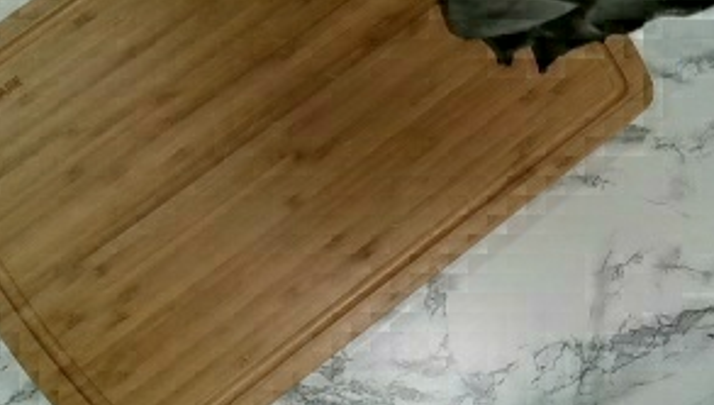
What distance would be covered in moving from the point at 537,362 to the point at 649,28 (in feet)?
0.752

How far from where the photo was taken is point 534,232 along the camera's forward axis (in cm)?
46.4

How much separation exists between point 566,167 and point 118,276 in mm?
282

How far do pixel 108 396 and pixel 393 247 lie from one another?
0.614ft

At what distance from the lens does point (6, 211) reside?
18.34 inches

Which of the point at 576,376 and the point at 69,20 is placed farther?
the point at 69,20

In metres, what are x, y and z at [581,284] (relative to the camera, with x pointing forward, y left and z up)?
(0.460, -0.138, -0.050)

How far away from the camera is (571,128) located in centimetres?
46.7

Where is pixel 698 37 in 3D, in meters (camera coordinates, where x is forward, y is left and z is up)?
(0.484, -0.224, 0.108)

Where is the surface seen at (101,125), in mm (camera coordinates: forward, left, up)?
(472, 158, 48)

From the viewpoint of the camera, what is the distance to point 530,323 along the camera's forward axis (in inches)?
17.95

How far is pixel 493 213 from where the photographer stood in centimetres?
46.2

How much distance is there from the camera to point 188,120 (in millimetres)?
471

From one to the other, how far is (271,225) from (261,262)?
23 millimetres

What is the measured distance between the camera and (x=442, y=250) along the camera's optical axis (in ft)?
1.503

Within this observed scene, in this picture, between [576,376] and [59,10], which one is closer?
[576,376]

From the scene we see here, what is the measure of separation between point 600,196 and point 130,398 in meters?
0.309

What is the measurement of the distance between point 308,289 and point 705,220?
0.827 ft

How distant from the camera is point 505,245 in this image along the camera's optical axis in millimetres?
463

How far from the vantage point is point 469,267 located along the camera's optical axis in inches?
18.13
